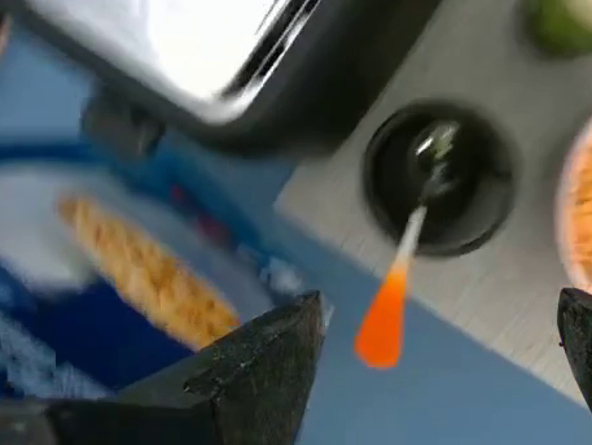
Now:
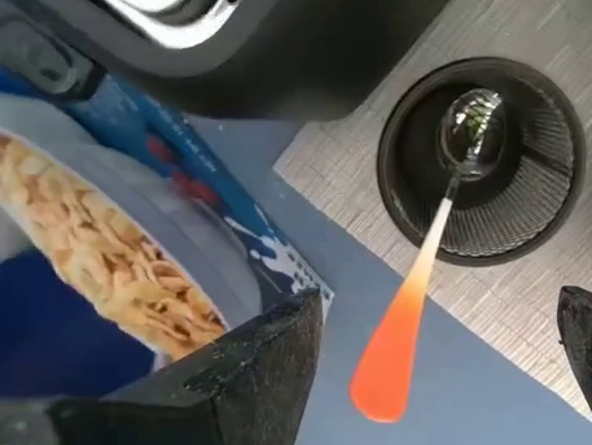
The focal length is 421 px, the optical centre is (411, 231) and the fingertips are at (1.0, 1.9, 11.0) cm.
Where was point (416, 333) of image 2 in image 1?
[402, 316]
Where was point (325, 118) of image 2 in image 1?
[317, 157]
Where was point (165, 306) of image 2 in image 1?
[199, 314]
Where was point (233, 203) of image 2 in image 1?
[244, 234]
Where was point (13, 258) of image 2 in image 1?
[91, 284]
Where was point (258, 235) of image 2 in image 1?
[267, 258]
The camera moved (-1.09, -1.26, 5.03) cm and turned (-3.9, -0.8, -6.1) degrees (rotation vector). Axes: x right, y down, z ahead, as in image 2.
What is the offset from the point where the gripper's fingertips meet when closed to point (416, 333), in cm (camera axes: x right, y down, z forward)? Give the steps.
Match in image 1: (402, 316)
Lens distortion: small
Without the rotation = (402, 316) rotated by (3.9, 0.8, 6.1) degrees = (401, 285)
Disparity in y = 285 - 333 = -48 px
Pixels from centre = 285 - 231 = 54 px
Depth = (focal length * move down - pixels from centre * move ahead) / disparity = (421 * (-1.26) - 54 * 5.03) / (-48) = (-530.46 - 271.62) / (-48) = -802.08 / (-48) = 16.7 cm
Right of the camera = (x - centre x) * depth / focal length = (416 - 411) * 16.7 / 421 = 0.2 cm
Down from the camera = (y - centre y) * depth / focal length = (333 - 231) * 16.7 / 421 = 4.0 cm
From the fingertips = (right, down, depth) - fingertips = (0.2, 4.0, 16.7) - (1.0, 1.9, 11.0) = (-0.8, 2.1, 5.7) cm
Between the fingers? no
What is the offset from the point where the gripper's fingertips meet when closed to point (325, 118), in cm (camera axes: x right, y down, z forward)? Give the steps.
Match in image 1: (317, 157)
Lens distortion: small
Without the rotation = (317, 157) rotated by (3.9, 0.8, 6.1) degrees = (332, 118)
Disparity in x = 332 - 325 = 7 px, too small to triangulate
Depth ≈ 22.9 cm
Right of the camera = (x - centre x) * depth / focal length = (325 - 411) * 22.9 / 421 = -4.7 cm
Down from the camera = (y - centre y) * depth / focal length = (118 - 231) * 22.9 / 421 = -6.1 cm
From the fingertips = (right, down, depth) - fingertips = (-4.7, -6.1, 22.9) - (1.0, 1.9, 11.0) = (-5.7, -8.0, 11.9) cm
Between the fingers? no
